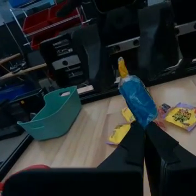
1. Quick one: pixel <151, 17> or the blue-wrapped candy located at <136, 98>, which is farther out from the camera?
pixel <151, 17>
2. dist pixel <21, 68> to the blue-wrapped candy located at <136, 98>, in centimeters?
roughly 332.6 centimeters
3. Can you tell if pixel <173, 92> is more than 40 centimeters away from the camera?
yes
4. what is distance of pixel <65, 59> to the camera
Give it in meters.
roughly 0.199 meters
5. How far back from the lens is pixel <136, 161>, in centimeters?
roughly 5.9 centimeters
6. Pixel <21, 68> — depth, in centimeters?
roughly 313.5 centimeters
